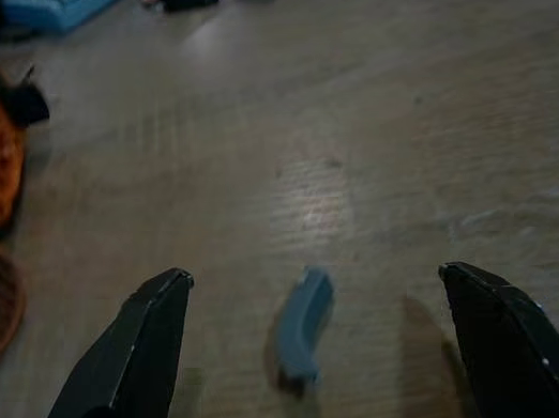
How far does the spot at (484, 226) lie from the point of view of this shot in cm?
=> 14.6 centimetres, roughly.
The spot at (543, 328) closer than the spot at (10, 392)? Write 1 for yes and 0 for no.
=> 1
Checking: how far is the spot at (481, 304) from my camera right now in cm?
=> The spot at (481, 304) sits about 8.9 centimetres away.
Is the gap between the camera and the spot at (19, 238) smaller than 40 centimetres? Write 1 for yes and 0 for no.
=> 1
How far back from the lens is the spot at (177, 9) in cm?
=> Close to 30.9 centimetres.
